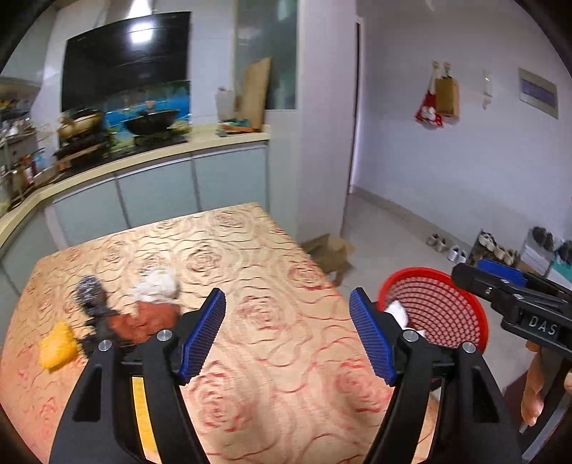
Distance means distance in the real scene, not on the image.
(1) Can you estimate how far the spot at pixel column 409, row 141 is from the spot at pixel column 270, row 150?
Solution: My estimate is 142.7cm.
(2) Please tell me the depth of the spot at pixel column 138, row 392 as seen from the camera.
Solution: It's about 14.0cm away.
(3) In this image, which is closer: the spot at pixel column 231, row 355 or the spot at pixel column 352, row 203?
Solution: I'd say the spot at pixel column 231, row 355.
(4) Camera distance of the spot at pixel column 270, row 150?
Solution: That's 103.5cm.
